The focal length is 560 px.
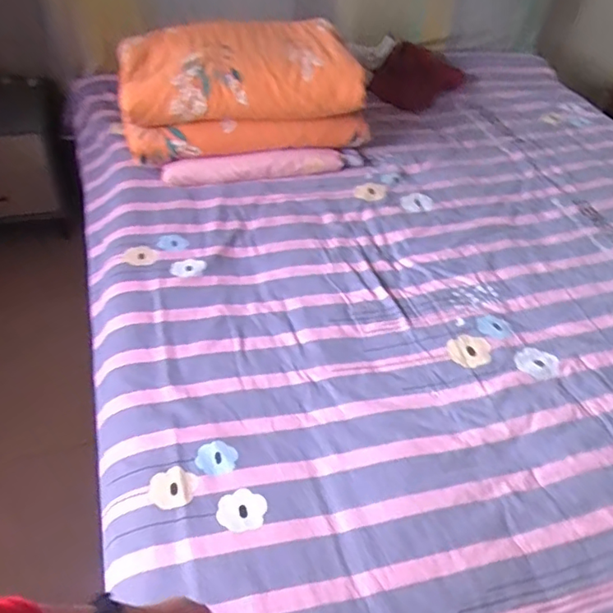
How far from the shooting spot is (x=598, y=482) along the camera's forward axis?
0.922 meters

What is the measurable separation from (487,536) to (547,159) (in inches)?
44.83

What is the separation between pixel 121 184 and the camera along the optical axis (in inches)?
53.87

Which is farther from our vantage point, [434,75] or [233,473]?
[434,75]

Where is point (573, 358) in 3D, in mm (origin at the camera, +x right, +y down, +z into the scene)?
(520, 102, 1097)

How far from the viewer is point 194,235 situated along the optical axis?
132.3cm

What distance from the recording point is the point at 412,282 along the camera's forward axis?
1235 mm

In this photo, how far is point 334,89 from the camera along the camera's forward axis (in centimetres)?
135.7

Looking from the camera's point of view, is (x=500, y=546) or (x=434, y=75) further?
(x=434, y=75)

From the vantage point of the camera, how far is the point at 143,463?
2.992 feet

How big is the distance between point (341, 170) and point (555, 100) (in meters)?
0.835

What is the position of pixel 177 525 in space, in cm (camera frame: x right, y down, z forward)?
(-19.2, 32.5, 83.8)

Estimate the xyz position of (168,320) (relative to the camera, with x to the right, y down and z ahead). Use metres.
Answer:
(-0.275, 0.027, 1.119)

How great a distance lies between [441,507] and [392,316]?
408mm

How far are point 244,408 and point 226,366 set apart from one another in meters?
0.114

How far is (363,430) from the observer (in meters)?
0.978

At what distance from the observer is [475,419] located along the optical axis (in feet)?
3.303

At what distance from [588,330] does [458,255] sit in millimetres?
320

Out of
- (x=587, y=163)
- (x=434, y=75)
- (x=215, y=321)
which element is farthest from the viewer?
(x=434, y=75)

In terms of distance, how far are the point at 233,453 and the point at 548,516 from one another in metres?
0.508

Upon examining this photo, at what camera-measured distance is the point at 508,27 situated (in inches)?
77.36

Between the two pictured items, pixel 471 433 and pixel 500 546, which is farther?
pixel 471 433

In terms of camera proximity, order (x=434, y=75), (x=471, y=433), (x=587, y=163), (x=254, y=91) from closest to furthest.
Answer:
(x=471, y=433) → (x=254, y=91) → (x=587, y=163) → (x=434, y=75)
